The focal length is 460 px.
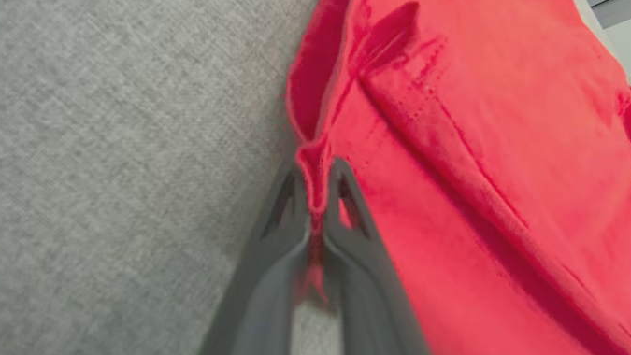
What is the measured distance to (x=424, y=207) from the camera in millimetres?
144

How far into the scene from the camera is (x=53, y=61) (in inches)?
3.48

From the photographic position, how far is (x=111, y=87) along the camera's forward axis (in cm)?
9.4

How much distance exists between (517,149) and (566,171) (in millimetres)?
43

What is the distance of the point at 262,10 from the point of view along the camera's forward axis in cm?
12.1

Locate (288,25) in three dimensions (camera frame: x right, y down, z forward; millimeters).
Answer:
(-8, -43, 126)

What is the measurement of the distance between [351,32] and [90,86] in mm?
72

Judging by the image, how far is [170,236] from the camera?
98 mm

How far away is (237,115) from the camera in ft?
0.367

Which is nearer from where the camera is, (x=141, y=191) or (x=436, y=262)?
(x=141, y=191)

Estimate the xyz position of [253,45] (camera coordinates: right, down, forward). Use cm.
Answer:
(-1.6, -3.5, 11.8)

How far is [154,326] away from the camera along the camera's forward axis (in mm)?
95

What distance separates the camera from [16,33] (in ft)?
0.279

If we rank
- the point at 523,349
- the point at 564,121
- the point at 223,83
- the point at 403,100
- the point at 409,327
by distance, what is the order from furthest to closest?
the point at 564,121
the point at 523,349
the point at 403,100
the point at 223,83
the point at 409,327

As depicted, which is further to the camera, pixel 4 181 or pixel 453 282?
pixel 453 282

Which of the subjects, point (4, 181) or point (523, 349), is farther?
point (523, 349)

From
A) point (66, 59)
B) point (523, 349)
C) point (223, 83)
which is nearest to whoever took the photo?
point (66, 59)

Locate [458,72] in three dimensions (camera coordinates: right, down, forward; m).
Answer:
(0.050, -0.037, 0.157)

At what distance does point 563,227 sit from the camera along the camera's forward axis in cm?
19.9

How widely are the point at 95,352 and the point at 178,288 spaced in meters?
0.019

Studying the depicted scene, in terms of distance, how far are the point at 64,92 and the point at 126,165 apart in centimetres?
1.9

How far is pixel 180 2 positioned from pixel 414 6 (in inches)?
3.10

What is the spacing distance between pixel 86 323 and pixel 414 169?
0.097 meters
